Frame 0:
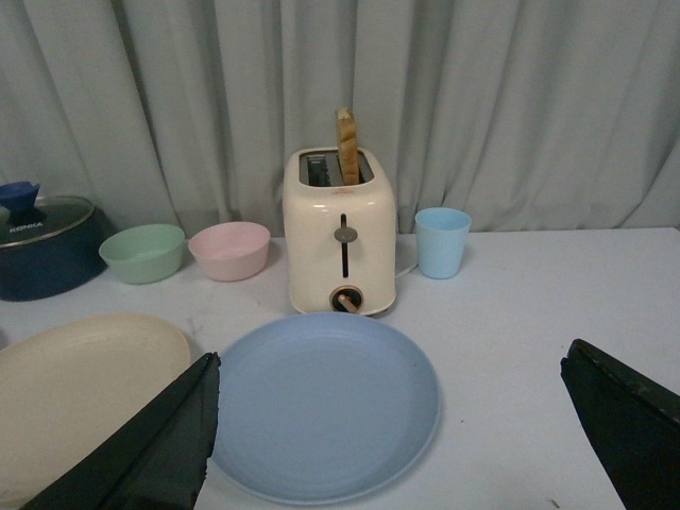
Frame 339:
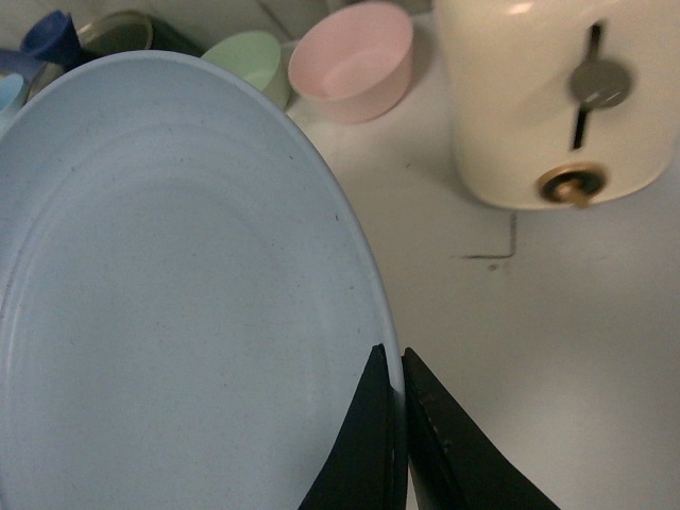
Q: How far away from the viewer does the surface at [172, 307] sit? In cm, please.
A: That's 14.4 cm.
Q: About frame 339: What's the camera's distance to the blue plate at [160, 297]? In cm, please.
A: 14.7 cm, roughly.
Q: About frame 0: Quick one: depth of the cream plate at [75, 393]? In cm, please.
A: Estimated at 42.8 cm.
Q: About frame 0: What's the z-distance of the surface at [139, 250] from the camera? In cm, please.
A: Its depth is about 66.1 cm.
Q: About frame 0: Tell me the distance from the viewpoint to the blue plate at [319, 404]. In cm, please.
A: Roughly 40.8 cm.
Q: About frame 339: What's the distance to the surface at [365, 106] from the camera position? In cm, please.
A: Estimated at 36.9 cm.
